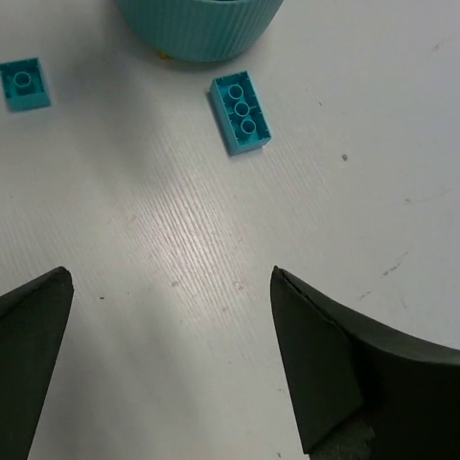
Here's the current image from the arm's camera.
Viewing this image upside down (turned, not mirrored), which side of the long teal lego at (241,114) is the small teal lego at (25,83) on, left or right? right
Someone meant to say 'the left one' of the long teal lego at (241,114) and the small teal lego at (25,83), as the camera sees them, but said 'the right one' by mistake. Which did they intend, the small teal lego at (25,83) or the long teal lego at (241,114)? the small teal lego
